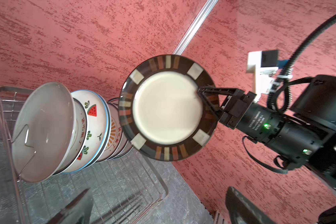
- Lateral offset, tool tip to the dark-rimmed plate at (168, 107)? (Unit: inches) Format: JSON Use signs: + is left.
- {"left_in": -1.0}
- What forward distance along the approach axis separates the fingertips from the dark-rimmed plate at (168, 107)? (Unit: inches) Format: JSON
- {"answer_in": 8.9}
